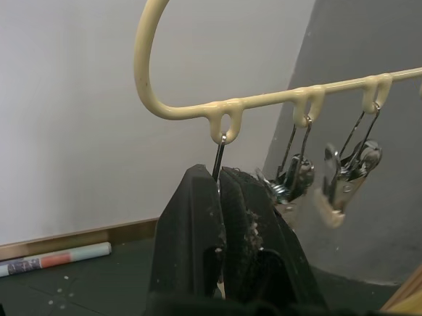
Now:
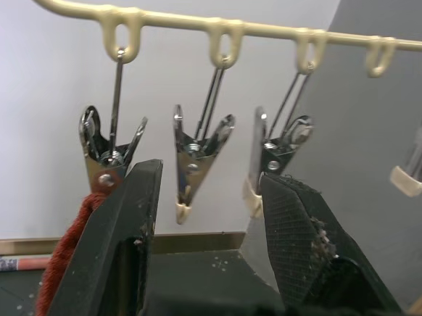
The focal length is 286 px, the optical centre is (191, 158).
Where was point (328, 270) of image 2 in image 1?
on the gripper
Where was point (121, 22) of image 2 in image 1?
moved
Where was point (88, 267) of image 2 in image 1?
on the gripper
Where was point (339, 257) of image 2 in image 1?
on the gripper
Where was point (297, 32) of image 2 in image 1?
moved
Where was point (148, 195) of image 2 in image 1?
on the gripper
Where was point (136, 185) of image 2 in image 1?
on the gripper
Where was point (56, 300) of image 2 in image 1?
on the gripper
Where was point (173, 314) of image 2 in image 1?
on the gripper
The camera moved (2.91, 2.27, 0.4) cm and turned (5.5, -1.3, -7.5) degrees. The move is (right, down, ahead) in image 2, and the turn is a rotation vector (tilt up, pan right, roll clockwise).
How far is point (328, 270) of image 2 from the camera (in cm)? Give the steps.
In image 1: it moves with the camera, so can't triangulate
Depth ≈ 6.3 cm
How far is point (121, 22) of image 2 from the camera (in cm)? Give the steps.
In image 1: it moved, so can't triangulate
Depth ≈ 16.0 cm
